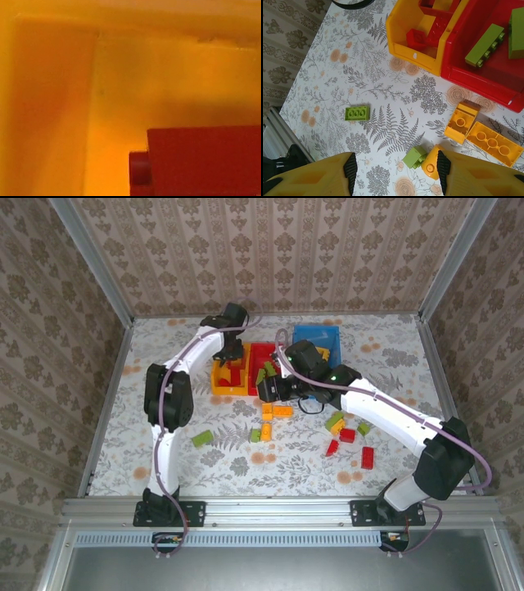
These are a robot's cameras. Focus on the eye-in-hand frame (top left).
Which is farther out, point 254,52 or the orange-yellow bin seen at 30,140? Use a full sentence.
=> In terms of distance to the camera, between point 254,52 and the orange-yellow bin seen at 30,140 the larger belongs to point 254,52.
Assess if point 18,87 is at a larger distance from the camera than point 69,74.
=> Nope
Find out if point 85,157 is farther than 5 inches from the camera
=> Yep
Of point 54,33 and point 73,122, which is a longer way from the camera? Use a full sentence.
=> Of point 54,33 and point 73,122, the one sitting further away is point 73,122.
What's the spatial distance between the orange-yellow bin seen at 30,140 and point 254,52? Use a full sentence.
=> The estimated distance from point 254,52 to the orange-yellow bin seen at 30,140 is 3.8 inches.
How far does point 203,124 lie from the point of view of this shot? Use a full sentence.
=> Point 203,124 appears at a camera distance of 6.4 inches.
